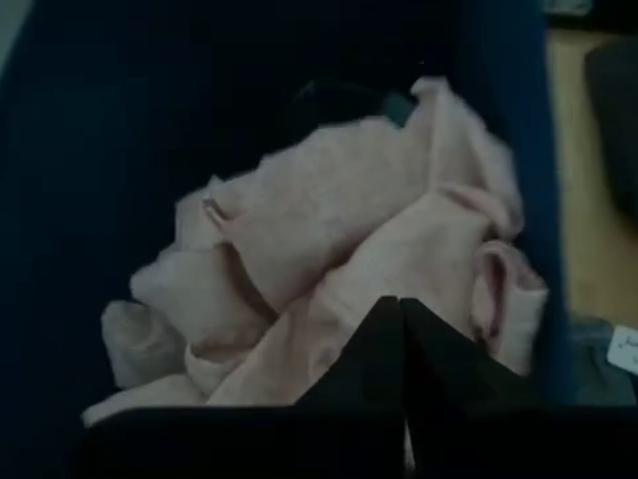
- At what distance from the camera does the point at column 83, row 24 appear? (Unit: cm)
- About 29.3cm from the camera.
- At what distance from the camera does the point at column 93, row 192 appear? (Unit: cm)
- About 28.9cm from the camera.
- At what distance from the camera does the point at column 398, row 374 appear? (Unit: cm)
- About 6.6cm from the camera.
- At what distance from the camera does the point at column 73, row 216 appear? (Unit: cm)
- About 27.7cm from the camera.
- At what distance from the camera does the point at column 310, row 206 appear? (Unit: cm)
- About 20.5cm from the camera.
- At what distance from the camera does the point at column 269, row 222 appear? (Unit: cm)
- About 20.9cm from the camera.
